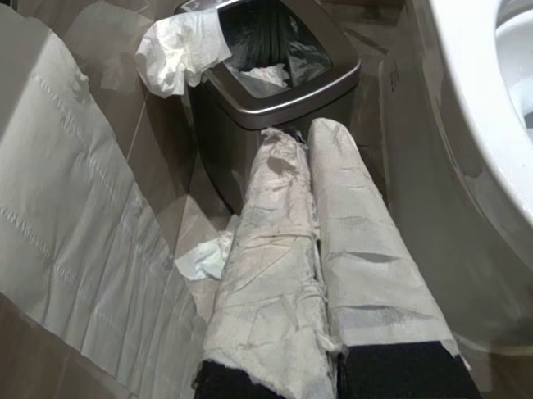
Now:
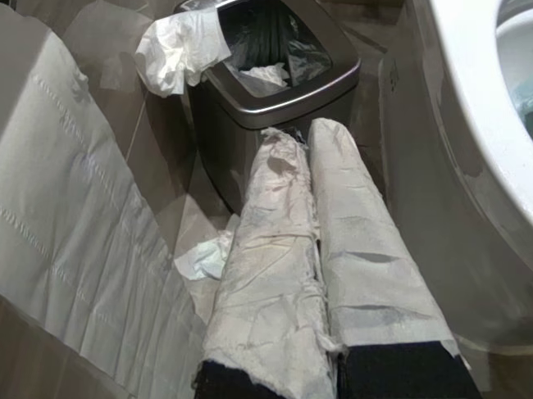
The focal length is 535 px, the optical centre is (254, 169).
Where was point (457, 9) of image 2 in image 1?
[457, 10]
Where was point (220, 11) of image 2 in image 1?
[221, 11]
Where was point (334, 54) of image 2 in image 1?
[334, 55]
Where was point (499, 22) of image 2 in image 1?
[499, 23]
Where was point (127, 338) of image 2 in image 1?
[128, 338]
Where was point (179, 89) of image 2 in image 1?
[180, 90]
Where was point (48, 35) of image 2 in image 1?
[49, 36]
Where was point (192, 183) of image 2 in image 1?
[192, 184]
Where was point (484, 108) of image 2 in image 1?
[483, 109]
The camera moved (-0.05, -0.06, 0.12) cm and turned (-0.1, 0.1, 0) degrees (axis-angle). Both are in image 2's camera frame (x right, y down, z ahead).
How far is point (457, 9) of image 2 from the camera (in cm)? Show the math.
Same point in image 1: (457, 10)
Lens distortion: small
Without the rotation = (457, 10) rotated by (0.1, -0.1, 0) degrees = (456, 9)
Disparity in x = 456 - 457 = -1 px, too small to triangulate
Depth by eye ≈ 49.5 cm
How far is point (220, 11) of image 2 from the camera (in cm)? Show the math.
Same point in image 1: (221, 11)
Lens distortion: small
Without the rotation = (221, 11) rotated by (0.1, -0.1, 0) degrees = (220, 10)
Disparity in y = 10 - 11 = -1 px, too small to triangulate
Depth by eye ≈ 70.3 cm
